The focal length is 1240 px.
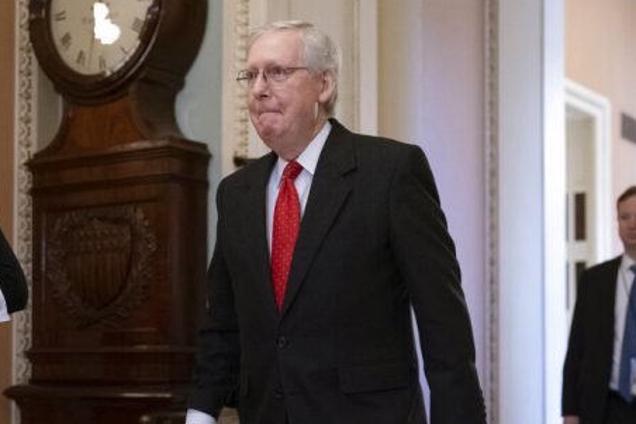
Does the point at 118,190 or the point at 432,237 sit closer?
the point at 432,237

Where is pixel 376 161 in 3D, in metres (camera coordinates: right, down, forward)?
(0.12, -0.10, 2.48)

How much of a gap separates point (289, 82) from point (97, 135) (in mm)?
2016

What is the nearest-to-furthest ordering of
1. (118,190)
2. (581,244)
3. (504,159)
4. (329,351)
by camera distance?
(329,351) < (118,190) < (504,159) < (581,244)

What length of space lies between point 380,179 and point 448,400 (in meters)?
0.45

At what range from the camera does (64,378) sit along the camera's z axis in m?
4.36

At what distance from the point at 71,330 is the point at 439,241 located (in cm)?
225

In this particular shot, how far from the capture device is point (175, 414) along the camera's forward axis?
373 centimetres

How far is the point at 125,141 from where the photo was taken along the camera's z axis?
4.30 metres

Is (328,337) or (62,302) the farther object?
(62,302)

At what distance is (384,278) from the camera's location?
2468 millimetres

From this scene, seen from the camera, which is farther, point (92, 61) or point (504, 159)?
point (504, 159)

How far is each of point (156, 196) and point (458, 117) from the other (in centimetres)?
214

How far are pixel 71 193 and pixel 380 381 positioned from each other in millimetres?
2287

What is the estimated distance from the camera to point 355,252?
2434mm

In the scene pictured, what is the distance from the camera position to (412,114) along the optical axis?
17.5 ft

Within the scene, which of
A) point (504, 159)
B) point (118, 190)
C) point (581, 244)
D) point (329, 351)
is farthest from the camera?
point (581, 244)

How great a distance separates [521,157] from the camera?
6.42 metres

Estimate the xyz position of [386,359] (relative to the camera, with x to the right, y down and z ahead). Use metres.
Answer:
(0.13, 0.29, 2.42)

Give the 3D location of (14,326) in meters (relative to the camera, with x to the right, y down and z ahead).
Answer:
(-1.12, 0.42, 4.53)

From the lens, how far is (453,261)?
8.06 feet

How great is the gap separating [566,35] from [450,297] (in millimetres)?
7876

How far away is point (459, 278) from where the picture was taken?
248 centimetres
